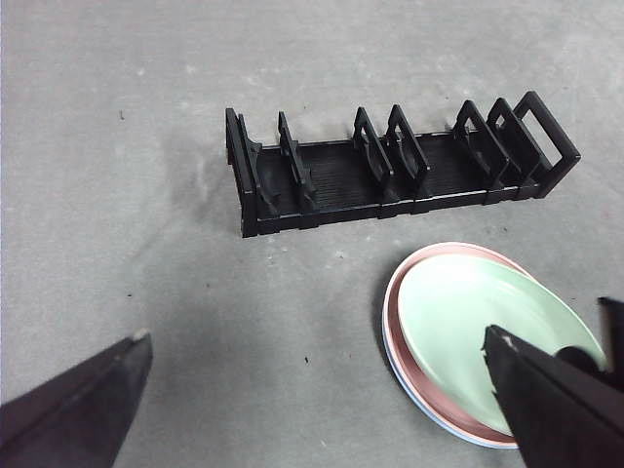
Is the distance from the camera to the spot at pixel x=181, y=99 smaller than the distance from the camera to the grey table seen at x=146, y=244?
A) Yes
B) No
B

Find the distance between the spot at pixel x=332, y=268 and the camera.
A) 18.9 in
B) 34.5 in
A

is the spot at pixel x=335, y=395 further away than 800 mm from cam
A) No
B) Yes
A

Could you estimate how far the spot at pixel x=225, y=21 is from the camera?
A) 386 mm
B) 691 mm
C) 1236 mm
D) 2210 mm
B

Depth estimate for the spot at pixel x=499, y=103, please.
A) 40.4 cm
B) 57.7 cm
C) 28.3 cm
B

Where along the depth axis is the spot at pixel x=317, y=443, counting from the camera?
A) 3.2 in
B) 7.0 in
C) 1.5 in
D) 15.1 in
D

